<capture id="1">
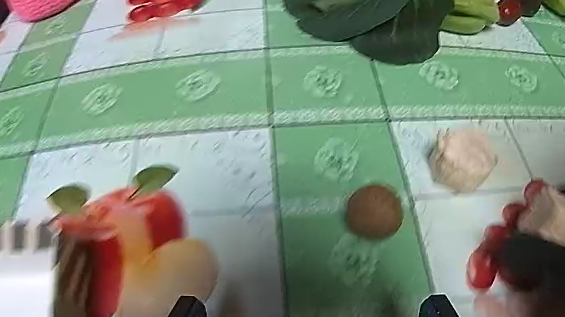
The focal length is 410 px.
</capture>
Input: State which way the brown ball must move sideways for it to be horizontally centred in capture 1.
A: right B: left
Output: B
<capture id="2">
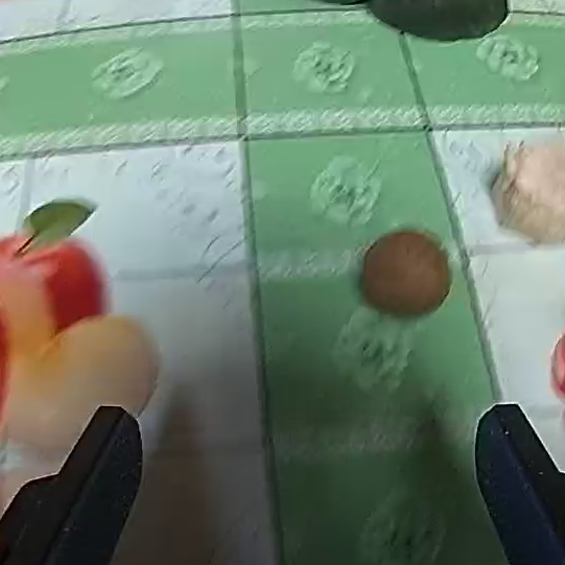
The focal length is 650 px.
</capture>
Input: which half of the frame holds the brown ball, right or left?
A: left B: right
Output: B
